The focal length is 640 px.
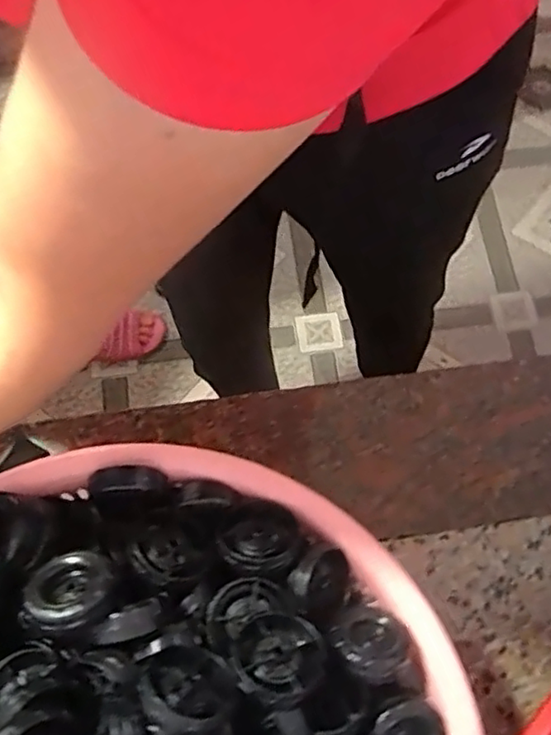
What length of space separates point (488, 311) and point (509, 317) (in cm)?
4.3

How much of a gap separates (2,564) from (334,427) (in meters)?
0.28

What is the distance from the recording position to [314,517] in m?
0.38

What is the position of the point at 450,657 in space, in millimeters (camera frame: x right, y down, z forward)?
(101, 167, 357)

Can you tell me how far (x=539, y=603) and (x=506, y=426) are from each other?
14.7 cm

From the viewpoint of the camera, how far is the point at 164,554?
0.36 meters

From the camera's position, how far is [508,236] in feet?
4.53

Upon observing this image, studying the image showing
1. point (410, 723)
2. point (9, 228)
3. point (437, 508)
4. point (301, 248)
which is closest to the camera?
point (9, 228)

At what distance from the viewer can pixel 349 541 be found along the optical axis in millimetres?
377

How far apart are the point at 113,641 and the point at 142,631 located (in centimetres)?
1.5

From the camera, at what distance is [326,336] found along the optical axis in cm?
127.1

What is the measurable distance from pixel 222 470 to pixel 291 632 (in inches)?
4.20

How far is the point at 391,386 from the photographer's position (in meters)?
0.56

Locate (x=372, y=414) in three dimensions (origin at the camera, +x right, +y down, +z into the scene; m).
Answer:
(0.083, 0.041, 0.548)

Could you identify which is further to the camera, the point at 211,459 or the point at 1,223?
the point at 211,459

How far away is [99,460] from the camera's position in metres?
0.39

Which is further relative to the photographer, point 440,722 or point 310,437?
point 310,437

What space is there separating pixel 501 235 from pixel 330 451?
3.304 ft

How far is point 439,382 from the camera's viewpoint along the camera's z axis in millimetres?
563

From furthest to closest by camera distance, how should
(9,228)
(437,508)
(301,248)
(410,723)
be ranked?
(301,248) → (437,508) → (410,723) → (9,228)

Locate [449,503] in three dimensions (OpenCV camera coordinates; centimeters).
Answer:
(14.4, 11.3, 52.4)

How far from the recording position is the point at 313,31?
14.0 cm
